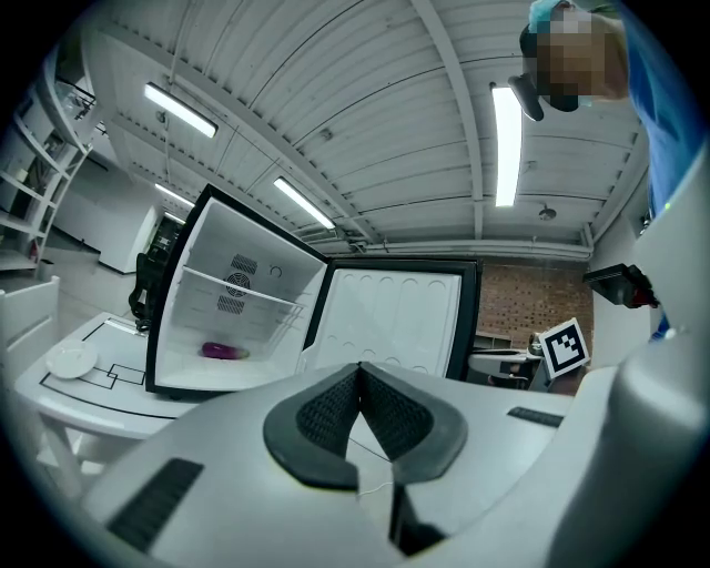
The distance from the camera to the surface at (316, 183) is 2.16 m.
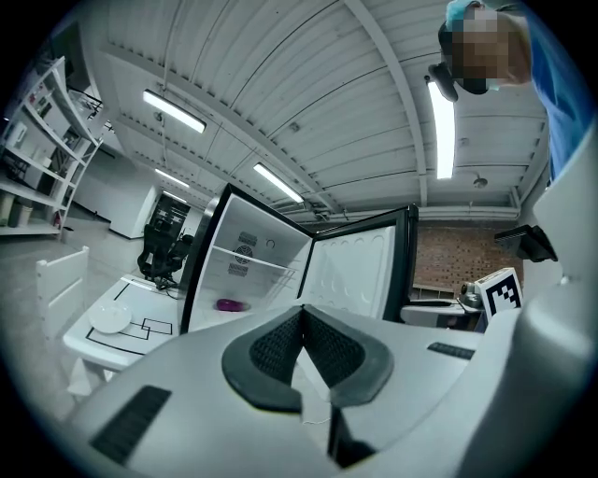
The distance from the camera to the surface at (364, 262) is 0.42 m.
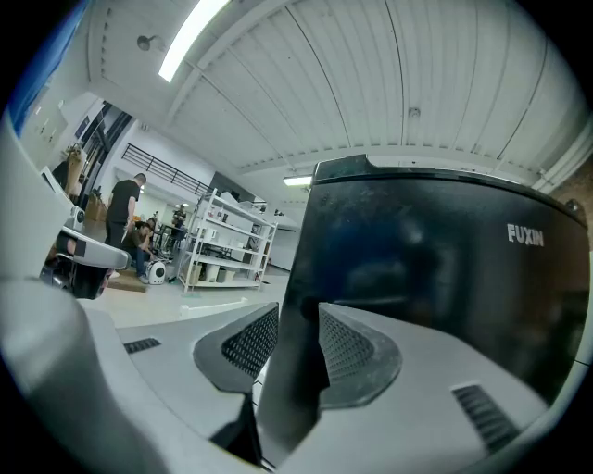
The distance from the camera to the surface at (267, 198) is 4.26 m.
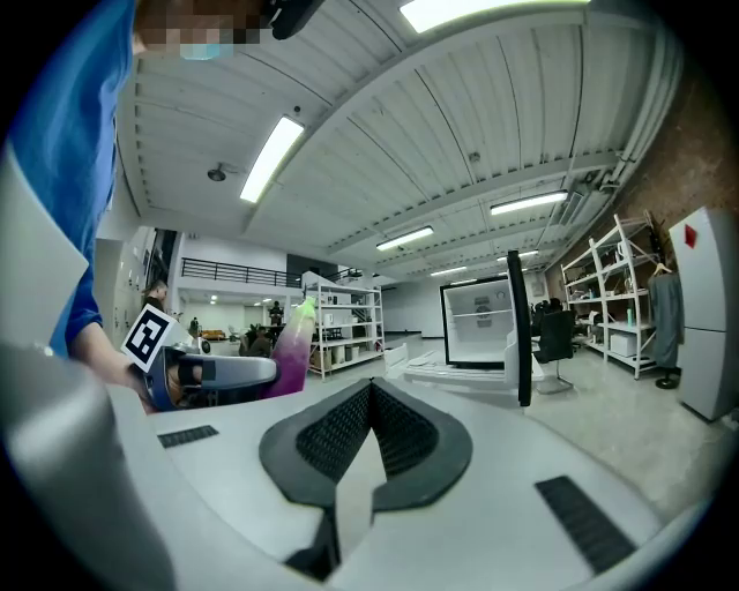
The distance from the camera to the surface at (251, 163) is 1.53 m.
